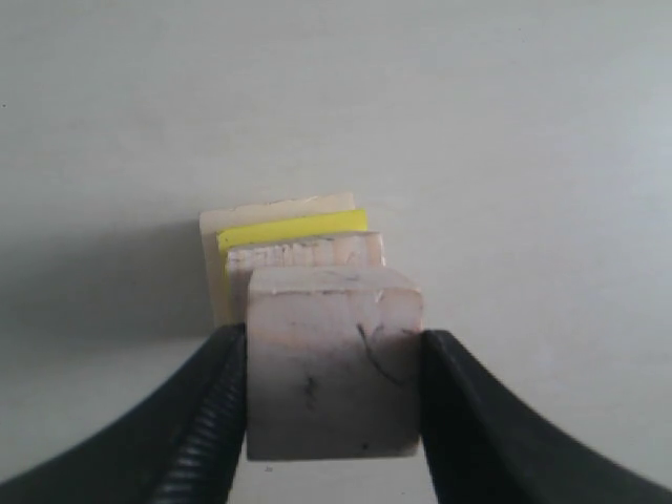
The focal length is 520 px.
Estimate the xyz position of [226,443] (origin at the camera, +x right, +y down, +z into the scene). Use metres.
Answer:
(-0.019, 0.038, 0.091)

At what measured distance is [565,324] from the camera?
0.372 m

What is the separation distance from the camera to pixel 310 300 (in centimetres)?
10.9

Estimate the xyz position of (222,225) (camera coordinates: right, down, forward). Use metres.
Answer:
(-0.056, -0.002, 0.260)

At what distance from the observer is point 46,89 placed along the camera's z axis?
0.326 m

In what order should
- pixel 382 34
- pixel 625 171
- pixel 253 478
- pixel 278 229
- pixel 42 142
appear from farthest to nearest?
pixel 625 171, pixel 382 34, pixel 42 142, pixel 278 229, pixel 253 478

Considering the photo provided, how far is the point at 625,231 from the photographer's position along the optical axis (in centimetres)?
37.9

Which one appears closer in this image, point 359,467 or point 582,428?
point 359,467

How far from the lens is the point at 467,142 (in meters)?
0.363

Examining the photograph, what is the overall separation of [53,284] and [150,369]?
0.080 m

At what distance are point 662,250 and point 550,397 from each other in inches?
5.35

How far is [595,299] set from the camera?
14.78 inches

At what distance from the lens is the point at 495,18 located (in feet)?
1.203

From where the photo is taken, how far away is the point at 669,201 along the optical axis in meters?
0.384

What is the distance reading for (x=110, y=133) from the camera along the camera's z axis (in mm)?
330

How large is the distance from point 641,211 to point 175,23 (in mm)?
350

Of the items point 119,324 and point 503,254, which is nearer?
point 119,324

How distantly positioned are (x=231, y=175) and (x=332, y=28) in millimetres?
121

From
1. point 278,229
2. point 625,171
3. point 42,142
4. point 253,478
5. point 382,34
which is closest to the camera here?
point 253,478

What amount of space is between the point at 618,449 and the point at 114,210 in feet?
1.273

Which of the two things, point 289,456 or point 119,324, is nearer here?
point 289,456

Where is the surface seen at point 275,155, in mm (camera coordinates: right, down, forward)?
(-39, -49, 345)

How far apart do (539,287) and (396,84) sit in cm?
17.5
